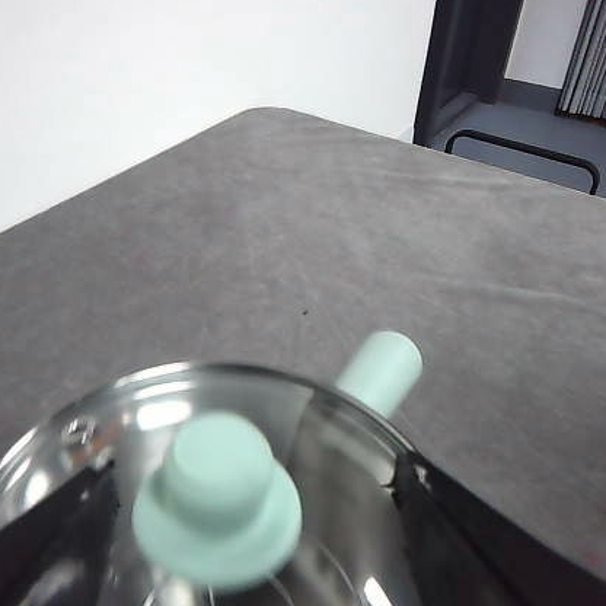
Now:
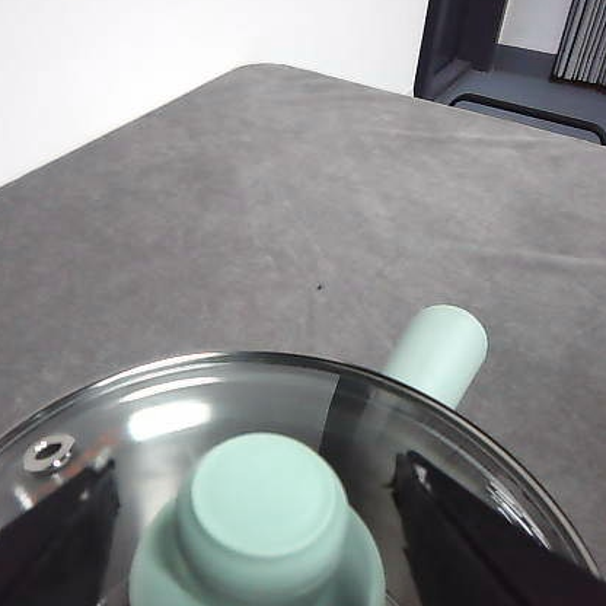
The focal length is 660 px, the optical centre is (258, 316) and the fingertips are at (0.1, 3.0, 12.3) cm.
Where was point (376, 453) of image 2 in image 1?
[318, 443]
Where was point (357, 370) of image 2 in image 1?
[309, 380]
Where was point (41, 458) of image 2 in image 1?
[74, 434]
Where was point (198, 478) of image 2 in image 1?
[180, 443]
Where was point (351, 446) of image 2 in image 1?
[301, 437]
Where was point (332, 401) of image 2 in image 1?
[291, 404]
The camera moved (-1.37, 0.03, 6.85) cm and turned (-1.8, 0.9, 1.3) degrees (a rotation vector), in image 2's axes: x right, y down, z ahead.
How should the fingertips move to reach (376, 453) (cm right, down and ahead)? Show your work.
In image 1: (318, 443)
Lens distortion: small
Without the rotation = (318, 443) rotated by (1.8, -0.9, -1.3) degrees = (310, 420)
Shift in x = 310 − 376 = -66 px
Pixels from centre = 310 − 258 = 52 px
Depth = (focal length × move right − pixels from centre × move ahead) ÷ shift = (660 × (-1.37) − 52 × 6.85) ÷ (-66) = (-904.2 − 356.2) ÷ (-66) = -1260.4 ÷ (-66) = 19.1 cm
Right of the camera = (x − centre x) × depth ÷ focal length = (376 − 258) × 19.1 ÷ 660 = 3.4 cm
Down from the camera = (y − centre y) × depth ÷ focal length = (453 − 316) × 19.1 ÷ 660 = 4.0 cm
From the fingertips = (right, down, depth) − fingertips = (3.4, 4.0, 19.1) − (0.1, 3.0, 12.3) = (3.3, 1.0, 6.8) cm
Would the fingertips close on that exact spot? no
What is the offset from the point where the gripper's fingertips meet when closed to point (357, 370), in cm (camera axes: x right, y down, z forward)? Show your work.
In image 1: (309, 380)
Lens distortion: small
Without the rotation = (309, 380) rotated by (1.8, -0.9, -1.3) degrees = (300, 358)
Shift in x = 300 − 357 = -57 px
Pixels from centre = 300 − 258 = 42 px
Depth = (focal length × move right − pixels from centre × move ahead) ÷ shift = (660 × (-1.37) − 42 × 6.85) ÷ (-57) = (-904.2 − 287.7) ÷ (-57) = -1191.9 ÷ (-57) = 20.9 cm
Right of the camera = (x − centre x) × depth ÷ focal length = (357 − 258) × 20.9 ÷ 660 = 3.1 cm
Down from the camera = (y − centre y) × depth ÷ focal length = (370 − 316) × 20.9 ÷ 660 = 1.7 cm
From the fingertips = (right, down, depth) − fingertips = (3.1, 1.7, 20.9) − (0.1, 3.0, 12.3) = (3.0, -1.3, 8.6) cm
Would the fingertips close on that exact spot? no
